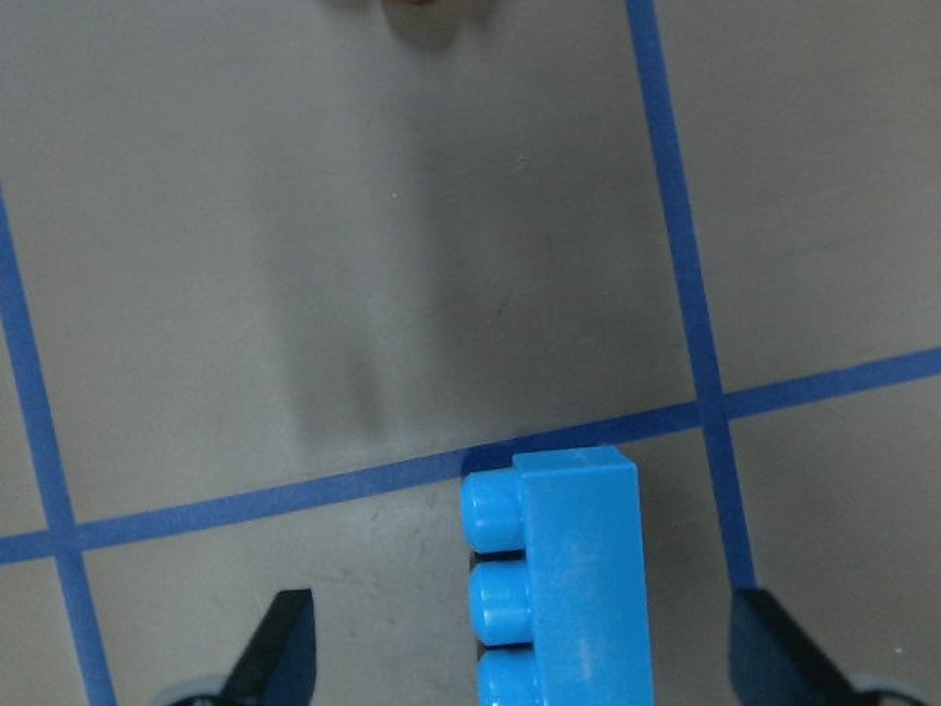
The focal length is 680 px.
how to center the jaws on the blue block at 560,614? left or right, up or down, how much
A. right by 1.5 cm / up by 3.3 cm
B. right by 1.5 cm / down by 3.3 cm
B
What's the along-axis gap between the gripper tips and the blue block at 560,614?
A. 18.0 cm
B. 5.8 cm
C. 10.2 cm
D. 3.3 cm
B
